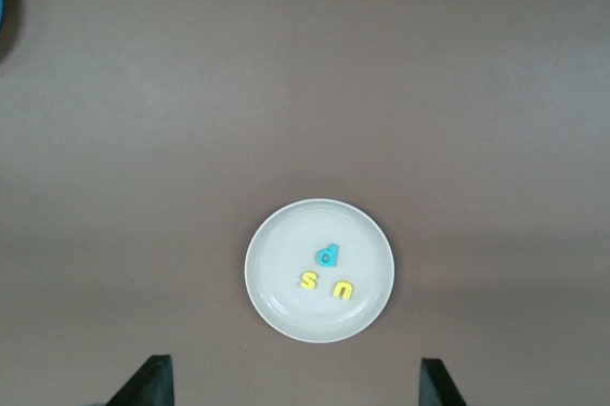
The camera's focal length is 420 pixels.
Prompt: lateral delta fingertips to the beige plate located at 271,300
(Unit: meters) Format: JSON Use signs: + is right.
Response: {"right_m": -0.063}

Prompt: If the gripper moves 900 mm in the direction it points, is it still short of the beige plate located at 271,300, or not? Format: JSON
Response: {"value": false}

